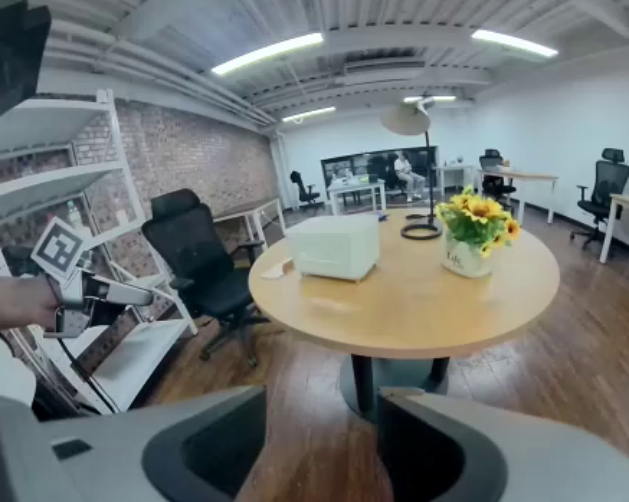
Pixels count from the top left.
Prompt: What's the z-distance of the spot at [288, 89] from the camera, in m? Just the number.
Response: 3.92

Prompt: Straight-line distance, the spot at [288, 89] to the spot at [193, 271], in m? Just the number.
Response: 4.23

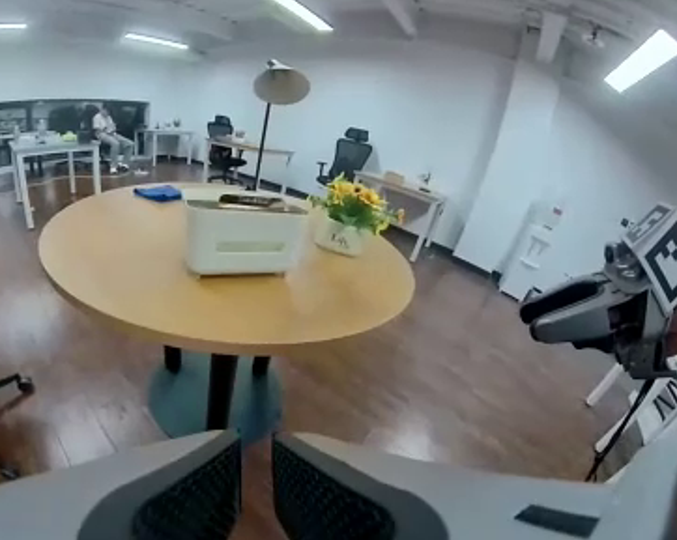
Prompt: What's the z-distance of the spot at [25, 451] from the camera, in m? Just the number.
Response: 0.45

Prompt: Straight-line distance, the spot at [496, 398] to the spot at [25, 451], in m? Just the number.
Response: 2.24

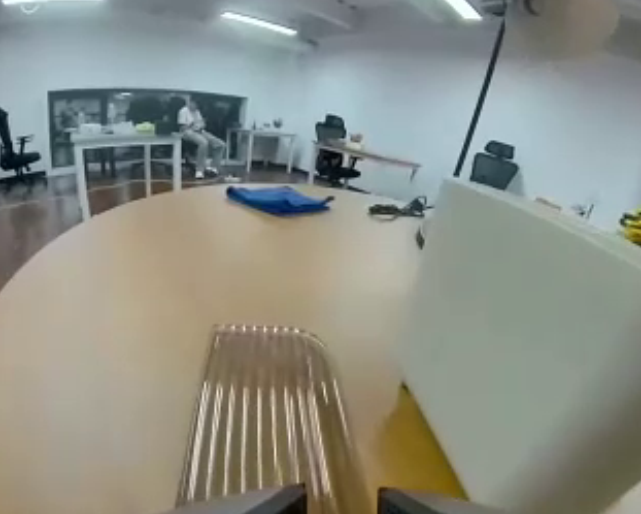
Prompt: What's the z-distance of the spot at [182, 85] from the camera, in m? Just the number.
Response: 4.82

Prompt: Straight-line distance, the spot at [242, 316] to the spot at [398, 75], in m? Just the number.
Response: 4.85

